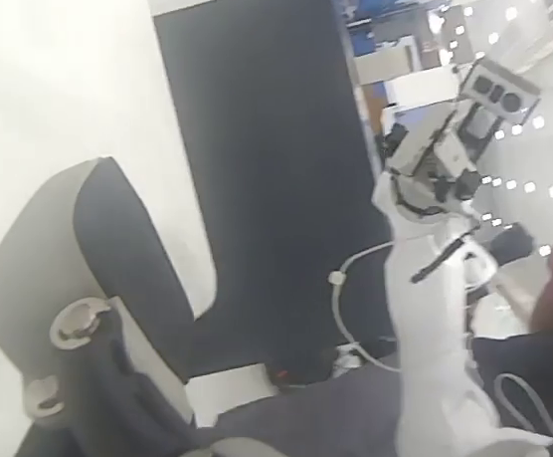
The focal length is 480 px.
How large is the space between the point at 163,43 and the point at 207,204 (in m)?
0.34

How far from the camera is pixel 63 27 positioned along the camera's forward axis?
512mm

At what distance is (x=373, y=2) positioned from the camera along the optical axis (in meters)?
5.88

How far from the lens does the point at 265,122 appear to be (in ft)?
3.12

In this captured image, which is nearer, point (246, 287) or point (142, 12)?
point (142, 12)

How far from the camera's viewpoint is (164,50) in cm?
98.6

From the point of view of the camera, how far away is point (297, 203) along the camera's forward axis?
95.4 cm

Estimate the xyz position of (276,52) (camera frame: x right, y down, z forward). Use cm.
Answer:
(-0.3, -34.5, 92.8)

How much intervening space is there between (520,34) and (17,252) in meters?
7.65

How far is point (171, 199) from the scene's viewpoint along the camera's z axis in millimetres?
659

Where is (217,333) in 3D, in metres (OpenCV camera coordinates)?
(-0.114, 0.208, 1.030)

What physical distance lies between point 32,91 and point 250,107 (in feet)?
1.76

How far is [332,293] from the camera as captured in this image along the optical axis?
2.998 ft

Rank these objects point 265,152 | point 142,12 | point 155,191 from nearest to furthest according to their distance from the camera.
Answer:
point 155,191 → point 142,12 → point 265,152

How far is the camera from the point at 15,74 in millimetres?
438

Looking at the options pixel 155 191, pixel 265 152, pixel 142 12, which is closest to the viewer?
pixel 155 191

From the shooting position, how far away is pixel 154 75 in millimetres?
683

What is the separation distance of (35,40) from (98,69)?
9.3 centimetres

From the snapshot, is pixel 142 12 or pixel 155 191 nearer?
pixel 155 191

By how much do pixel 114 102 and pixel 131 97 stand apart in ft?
0.14

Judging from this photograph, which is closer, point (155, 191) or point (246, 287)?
point (155, 191)

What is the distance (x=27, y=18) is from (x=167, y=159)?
0.24m

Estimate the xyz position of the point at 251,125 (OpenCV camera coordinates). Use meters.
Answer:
(-0.050, -0.202, 0.957)
